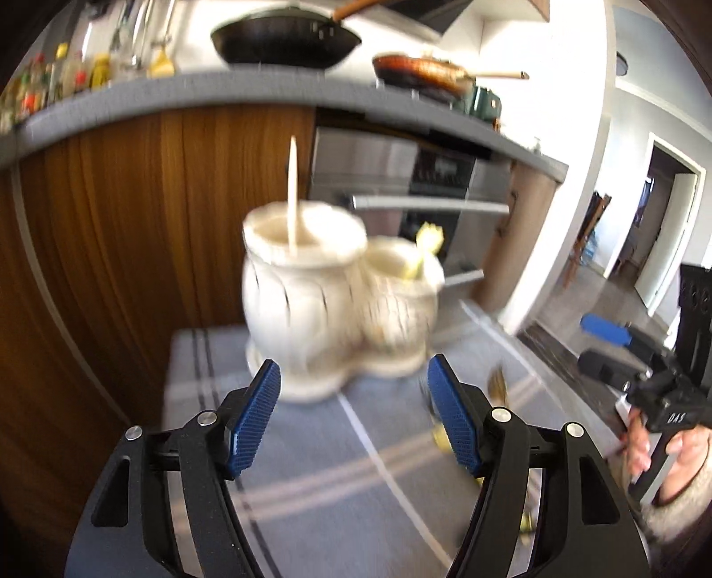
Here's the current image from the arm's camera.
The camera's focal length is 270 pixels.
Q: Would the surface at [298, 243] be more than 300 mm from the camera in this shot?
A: No
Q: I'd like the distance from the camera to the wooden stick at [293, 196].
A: 203 mm
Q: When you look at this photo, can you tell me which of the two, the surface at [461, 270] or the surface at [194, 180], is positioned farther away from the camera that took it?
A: The surface at [461, 270]
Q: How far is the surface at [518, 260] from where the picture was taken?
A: 978 mm
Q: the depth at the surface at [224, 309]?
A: 437 mm
